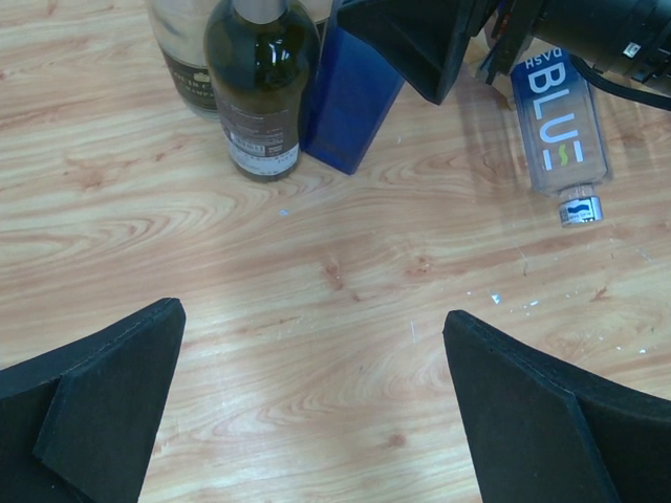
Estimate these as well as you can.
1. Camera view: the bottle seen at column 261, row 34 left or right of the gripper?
The bottle seen at column 261, row 34? left.
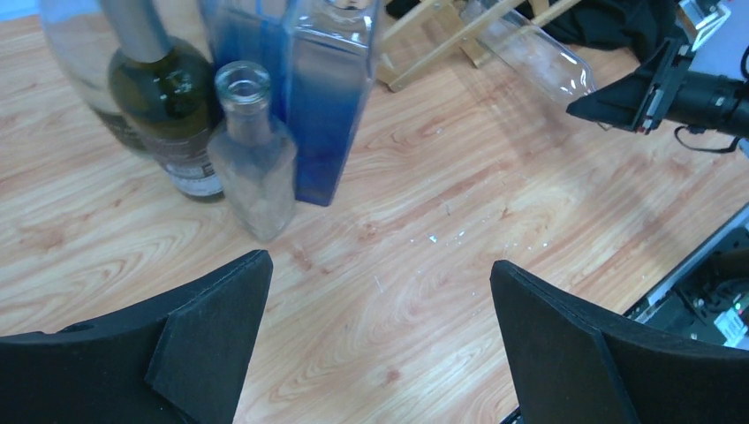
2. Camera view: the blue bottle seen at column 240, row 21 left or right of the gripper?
The blue bottle seen at column 240, row 21? left.
